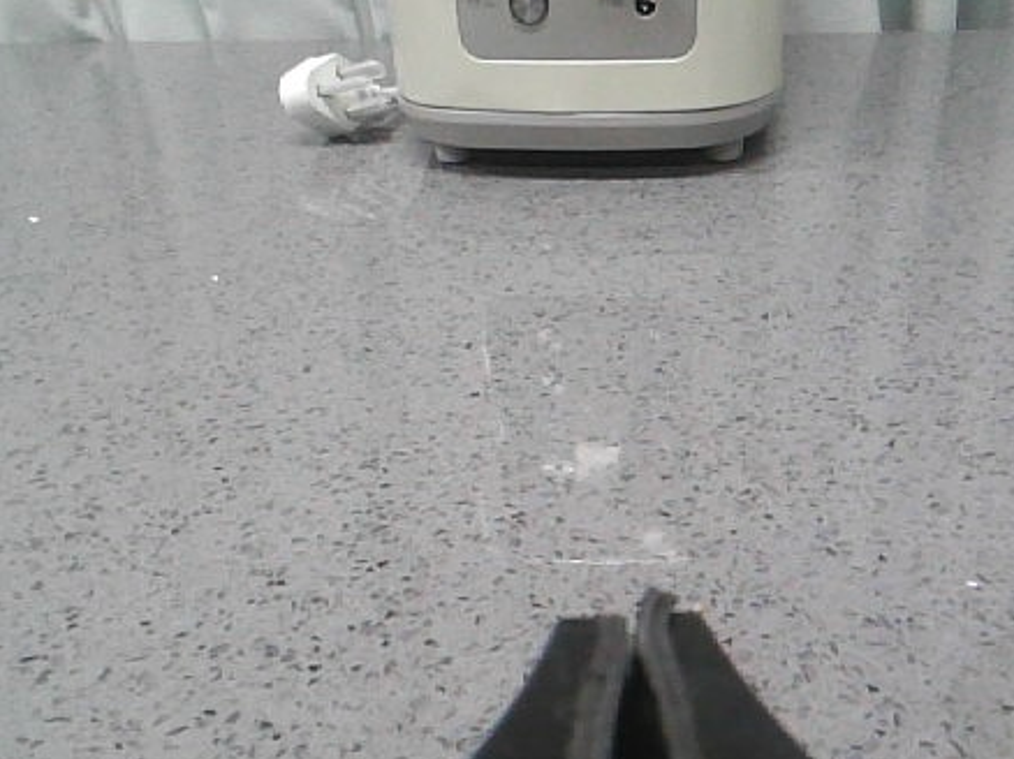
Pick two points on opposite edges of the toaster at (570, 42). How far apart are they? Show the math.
True size ≈ 14.1 cm
Opposite edges: (394, 42), (781, 42)
Apparent size = 781 − 394 = 387 px
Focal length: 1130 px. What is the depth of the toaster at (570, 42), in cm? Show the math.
Distance from the camera = focal length × true size ÷ apparent size = 1130 × 14.1 ÷ 387 = 41.2 cm
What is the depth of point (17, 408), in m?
0.287
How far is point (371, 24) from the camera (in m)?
0.652
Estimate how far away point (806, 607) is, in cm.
21.3
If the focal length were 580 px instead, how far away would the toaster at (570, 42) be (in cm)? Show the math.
Distance from the camera = focal length × true size ÷ apparent size = 580 × 14.1 ÷ 387 = 21.1 cm
